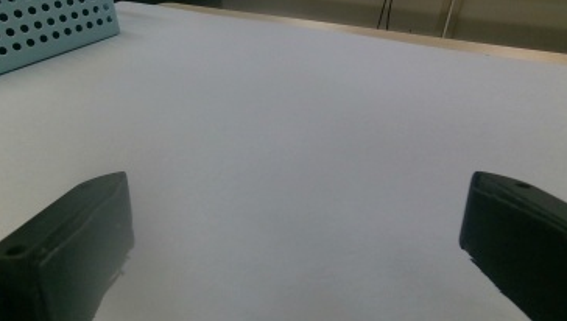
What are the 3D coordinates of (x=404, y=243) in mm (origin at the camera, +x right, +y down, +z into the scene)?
(60, 42, 173)

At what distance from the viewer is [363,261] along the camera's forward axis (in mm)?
164

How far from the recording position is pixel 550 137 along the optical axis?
9.64 inches

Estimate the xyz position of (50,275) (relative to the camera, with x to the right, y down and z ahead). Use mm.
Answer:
(-39, 19, 54)

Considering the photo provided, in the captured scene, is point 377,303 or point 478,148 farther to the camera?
point 478,148

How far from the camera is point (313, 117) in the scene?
10.63 inches

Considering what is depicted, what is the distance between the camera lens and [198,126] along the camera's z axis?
0.260 metres

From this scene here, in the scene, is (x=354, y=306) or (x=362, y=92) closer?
(x=354, y=306)

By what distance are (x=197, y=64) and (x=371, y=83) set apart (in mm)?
182

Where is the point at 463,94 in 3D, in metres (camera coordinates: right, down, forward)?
(0.154, -0.057, 0.299)

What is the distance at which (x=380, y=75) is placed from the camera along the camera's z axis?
0.331 m

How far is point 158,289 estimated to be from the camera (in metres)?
0.151

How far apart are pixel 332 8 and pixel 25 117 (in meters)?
1.403

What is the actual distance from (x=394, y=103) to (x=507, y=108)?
8.7 centimetres

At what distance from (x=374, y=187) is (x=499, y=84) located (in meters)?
0.194

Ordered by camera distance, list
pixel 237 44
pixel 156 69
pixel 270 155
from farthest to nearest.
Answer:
pixel 237 44 → pixel 156 69 → pixel 270 155

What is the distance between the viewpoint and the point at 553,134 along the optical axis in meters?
0.248

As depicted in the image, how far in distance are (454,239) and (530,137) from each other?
12.5cm

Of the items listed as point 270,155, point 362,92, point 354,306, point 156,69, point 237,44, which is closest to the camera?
point 354,306

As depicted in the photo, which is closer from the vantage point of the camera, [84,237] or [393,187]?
[84,237]

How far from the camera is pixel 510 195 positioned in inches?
3.10

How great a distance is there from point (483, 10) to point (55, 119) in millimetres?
1437

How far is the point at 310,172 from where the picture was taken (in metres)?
0.217
